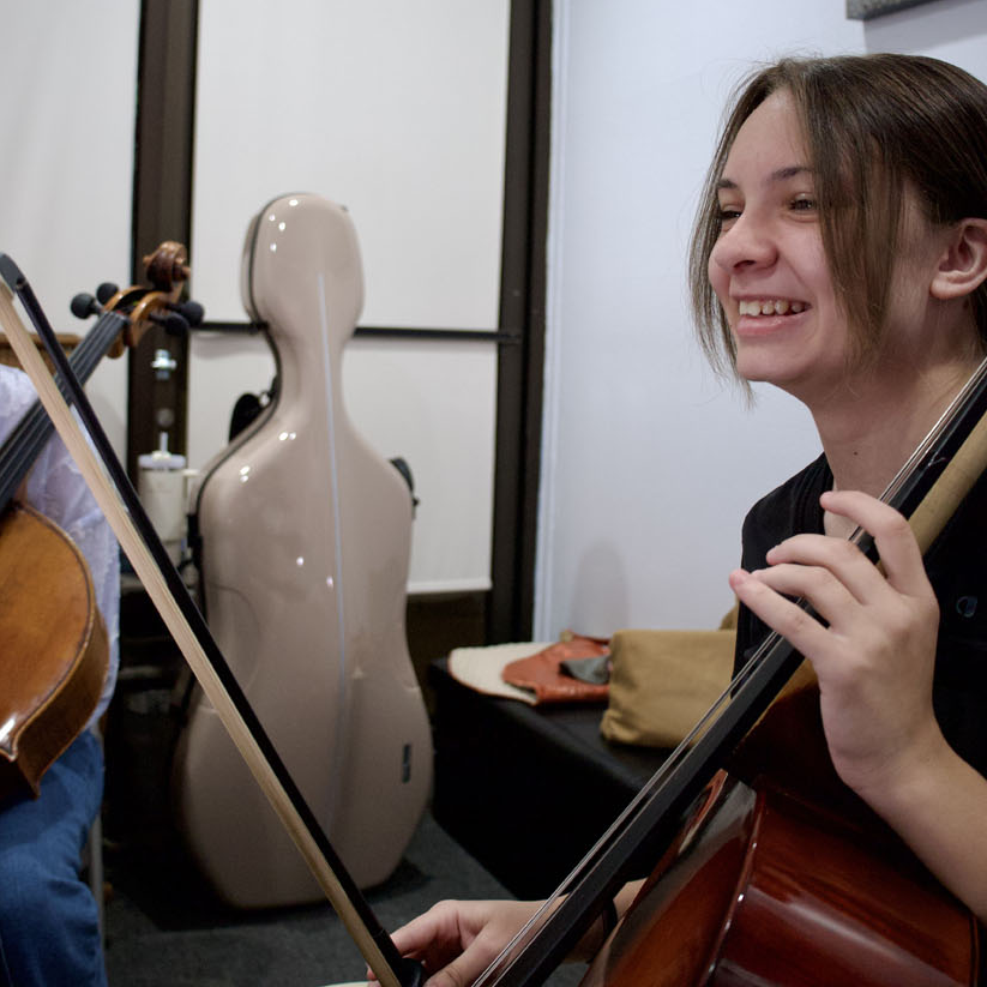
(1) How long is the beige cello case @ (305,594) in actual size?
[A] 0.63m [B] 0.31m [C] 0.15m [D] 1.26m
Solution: [D]
